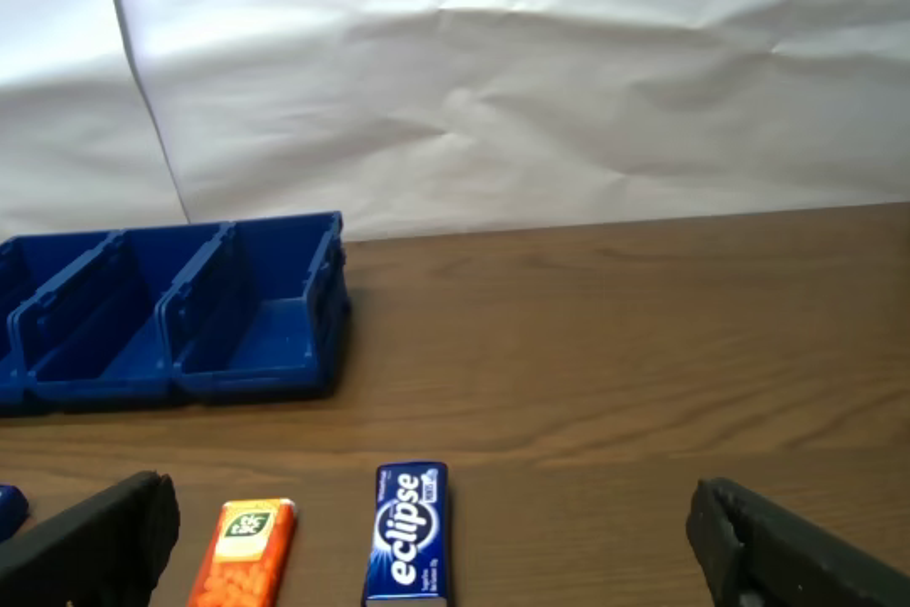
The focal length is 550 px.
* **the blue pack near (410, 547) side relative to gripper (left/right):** left
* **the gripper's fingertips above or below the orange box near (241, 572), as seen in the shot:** above
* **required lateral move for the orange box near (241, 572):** left
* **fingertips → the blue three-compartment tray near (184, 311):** 31.9 centimetres
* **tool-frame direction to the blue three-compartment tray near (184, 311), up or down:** down
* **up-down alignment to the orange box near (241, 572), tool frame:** down: 15.6 centimetres
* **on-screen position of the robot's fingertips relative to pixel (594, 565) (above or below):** above
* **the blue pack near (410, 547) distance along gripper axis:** 10.1 centimetres
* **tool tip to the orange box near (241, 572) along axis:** 9.2 centimetres
